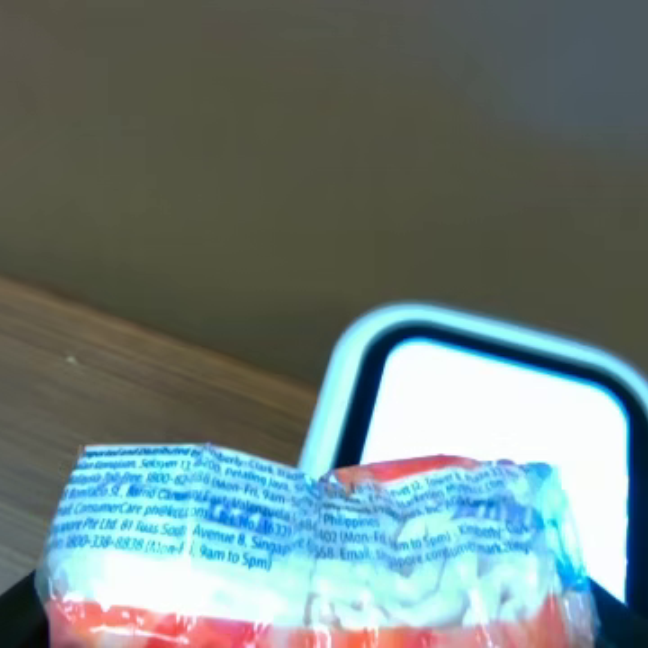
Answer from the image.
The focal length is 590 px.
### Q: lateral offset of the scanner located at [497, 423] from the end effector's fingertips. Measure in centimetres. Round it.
5cm to the right

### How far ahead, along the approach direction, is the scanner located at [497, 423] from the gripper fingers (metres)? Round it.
roughly 0.06m

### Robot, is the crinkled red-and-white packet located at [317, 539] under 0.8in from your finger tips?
no

